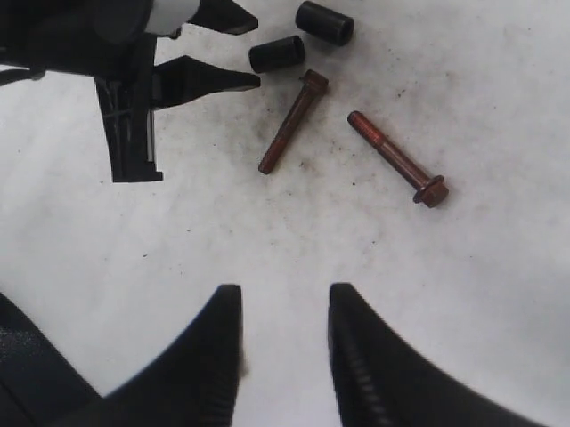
the bolts near (293, 121) z-depth: 28 centimeters.
the surface at (139, 76)-the surface at (268, 33) closer to camera: The surface at (139, 76).
the surface at (75, 251)/the surface at (490, 345) closer to camera: The surface at (490, 345).
farther target (the surface at (64, 178), the surface at (275, 253)): The surface at (64, 178).
sensor-to-surface at (235, 359) distance: 10 centimeters.
Distance (the surface at (268, 33), the bolts near (293, 121)): 7 centimeters.
